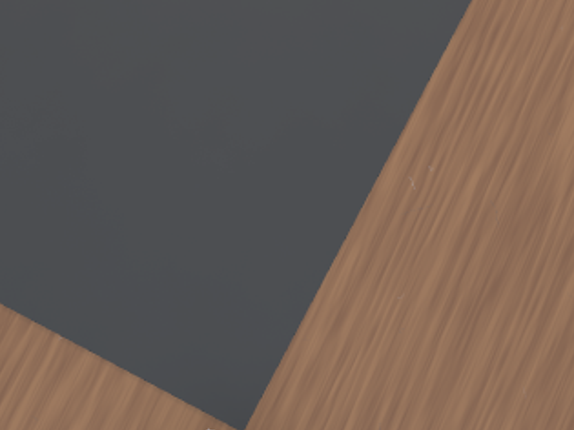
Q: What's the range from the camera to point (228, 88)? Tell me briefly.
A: Looking through the camera, point (228, 88) is about 47.0 cm away.
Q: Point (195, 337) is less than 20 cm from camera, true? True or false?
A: false
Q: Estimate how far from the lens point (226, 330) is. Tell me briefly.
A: In camera coordinates, point (226, 330) has a depth of 44.3 cm.
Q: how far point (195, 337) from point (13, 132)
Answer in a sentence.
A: Taking depth into account, point (195, 337) and point (13, 132) are 10.6 cm apart.
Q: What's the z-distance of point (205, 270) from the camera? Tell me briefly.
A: The image puts point (205, 270) at a depth of 45.0 cm.
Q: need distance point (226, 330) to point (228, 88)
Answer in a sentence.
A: The direct distance between point (226, 330) and point (228, 88) works out to 9.4 cm.
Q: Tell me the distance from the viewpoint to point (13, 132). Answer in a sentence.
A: In this image, the depth of point (13, 132) is roughly 46.3 cm.
